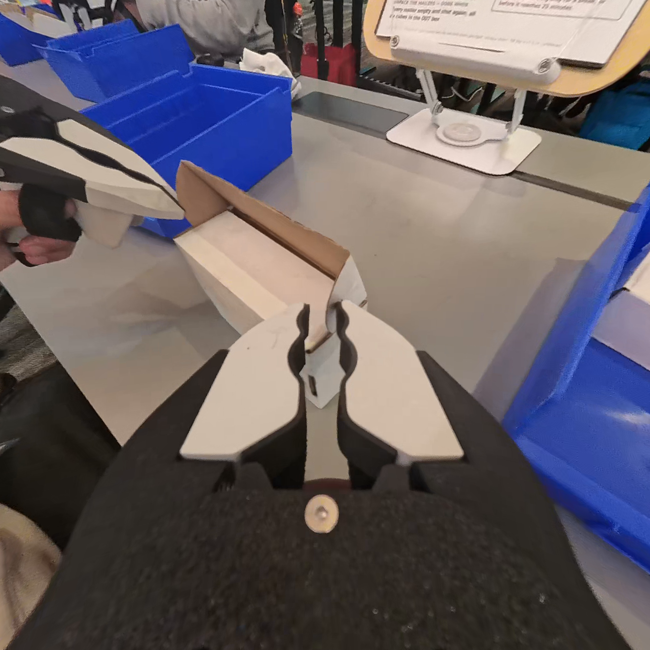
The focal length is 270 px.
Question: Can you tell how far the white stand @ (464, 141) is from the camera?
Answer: 47 cm.

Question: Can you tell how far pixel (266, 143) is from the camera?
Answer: 42 cm.

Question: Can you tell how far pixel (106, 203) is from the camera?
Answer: 18 cm.

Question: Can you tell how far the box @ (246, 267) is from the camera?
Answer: 19 cm.

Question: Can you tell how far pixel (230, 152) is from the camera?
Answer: 37 cm.

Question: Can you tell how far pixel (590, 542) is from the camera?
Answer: 18 cm.

